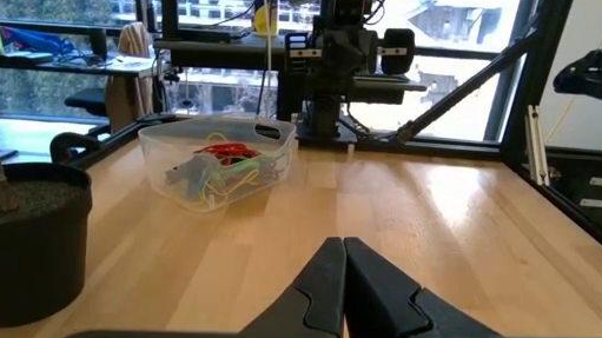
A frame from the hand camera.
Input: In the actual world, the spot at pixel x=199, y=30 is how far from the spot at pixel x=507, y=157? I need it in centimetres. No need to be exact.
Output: ~88 centimetres.
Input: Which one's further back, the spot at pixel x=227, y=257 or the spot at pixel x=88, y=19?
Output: The spot at pixel x=88, y=19.
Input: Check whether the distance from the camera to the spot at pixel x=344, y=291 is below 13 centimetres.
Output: Yes.
